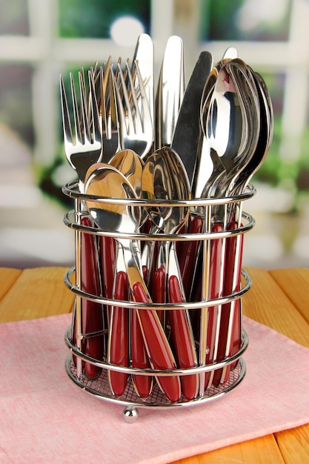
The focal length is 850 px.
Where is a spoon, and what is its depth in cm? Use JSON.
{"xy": [171, 222], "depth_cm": 51.4}
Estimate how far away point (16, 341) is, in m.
0.65
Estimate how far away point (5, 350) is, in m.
0.63
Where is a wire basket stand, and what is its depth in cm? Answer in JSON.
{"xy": [198, 305], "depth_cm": 50.9}
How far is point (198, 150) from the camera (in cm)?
55.2
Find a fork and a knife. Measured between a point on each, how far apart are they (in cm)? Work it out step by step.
Fork: pixel (84, 241), depth ≈ 53.6 cm
Knife: pixel (192, 115), depth ≈ 55.7 cm
Offset in the image plane ≈ 10.7 cm
Depth offset = 55.7 - 53.6 = 2.1 cm
Distance = √(offset in the image plane² + depth offset²) = √(10.7² + 2.1²) = 10.9 cm
